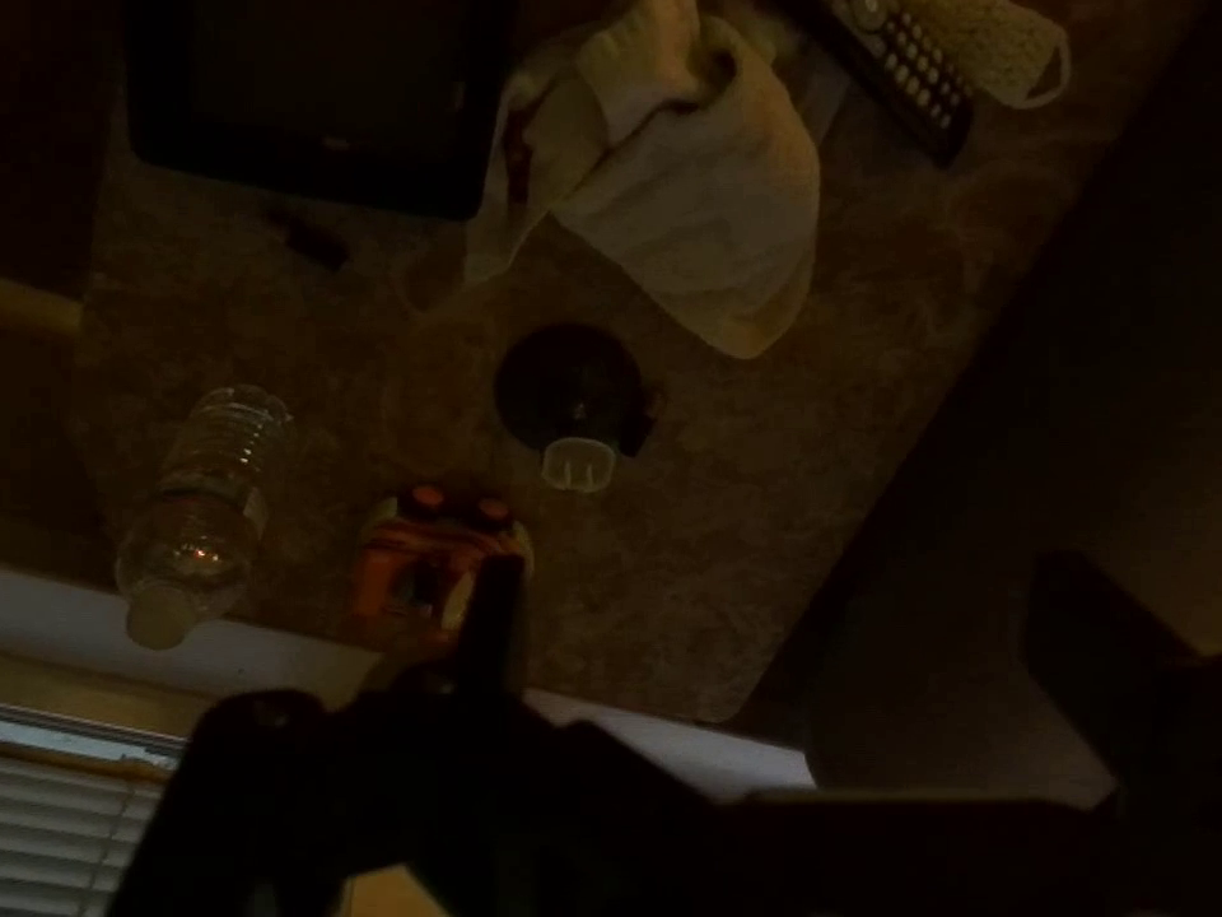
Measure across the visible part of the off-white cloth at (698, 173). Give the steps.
Actual size: about 17.5 cm
Edges: (500, 119), (818, 207)
Size in the image = sqrt((818 - 500)^2 + (207 - 119)^2) = 330 px
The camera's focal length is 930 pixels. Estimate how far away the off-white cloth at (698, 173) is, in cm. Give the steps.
Distance from the camera = focal length * actual size / size in the image = 930 * 17.5 / 330 = 49.3 cm
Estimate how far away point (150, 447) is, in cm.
60.1
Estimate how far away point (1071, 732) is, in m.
0.599
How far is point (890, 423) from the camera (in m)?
0.645
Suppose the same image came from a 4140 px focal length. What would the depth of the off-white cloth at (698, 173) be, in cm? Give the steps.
Distance from the camera = focal length * actual size / size in the image = 4140 * 17.5 / 330 = 219.5 cm
